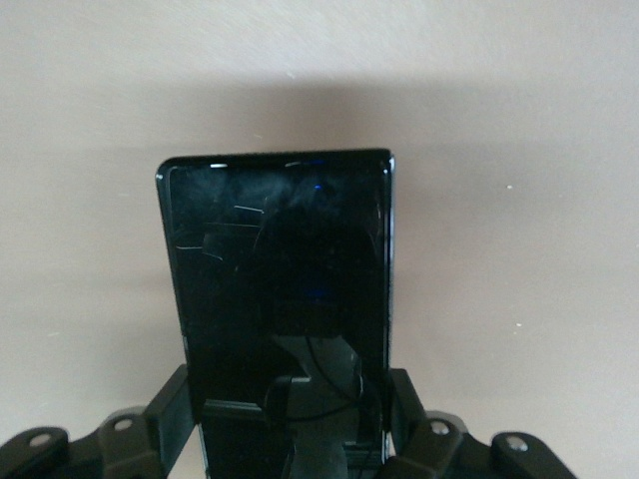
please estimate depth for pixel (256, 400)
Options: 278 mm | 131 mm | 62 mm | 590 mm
131 mm

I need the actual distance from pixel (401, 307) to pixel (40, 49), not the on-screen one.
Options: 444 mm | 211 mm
211 mm

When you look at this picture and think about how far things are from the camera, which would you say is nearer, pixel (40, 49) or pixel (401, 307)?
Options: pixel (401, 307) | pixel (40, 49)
pixel (40, 49)

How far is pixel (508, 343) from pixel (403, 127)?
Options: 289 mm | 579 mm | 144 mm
144 mm

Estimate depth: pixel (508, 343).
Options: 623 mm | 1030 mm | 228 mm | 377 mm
228 mm

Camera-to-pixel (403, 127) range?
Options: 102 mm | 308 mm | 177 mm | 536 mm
177 mm

